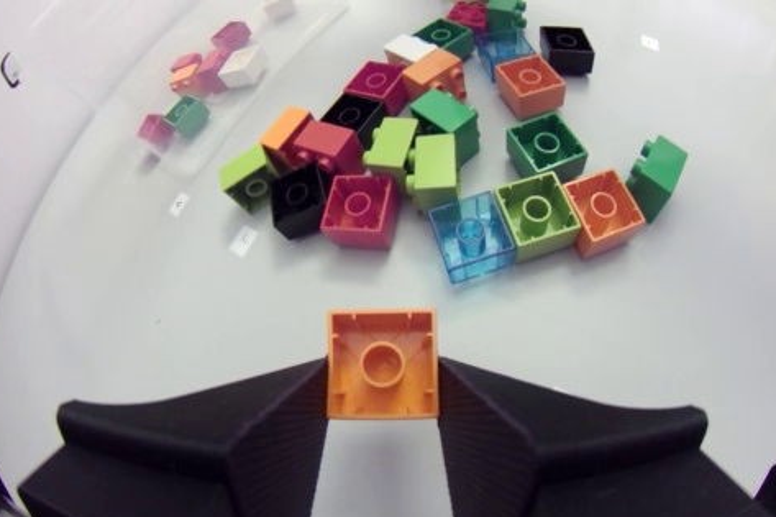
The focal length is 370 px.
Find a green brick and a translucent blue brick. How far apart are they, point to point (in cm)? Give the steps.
Green brick: pixel (540, 219), depth ≈ 16.4 cm
Translucent blue brick: pixel (471, 232), depth ≈ 17.3 cm
Difference across the image ≈ 3.3 cm
Depth difference = 17.3 − 16.4 = 0.9 cm
Total distance = √(difference across the image² + depth difference²) = √(3.3² + 0.9²) = 3.4 cm
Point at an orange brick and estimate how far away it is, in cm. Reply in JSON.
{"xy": [381, 338], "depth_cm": 11.0}
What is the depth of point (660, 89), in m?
0.18
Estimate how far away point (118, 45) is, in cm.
24.3
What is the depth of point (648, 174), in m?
0.14
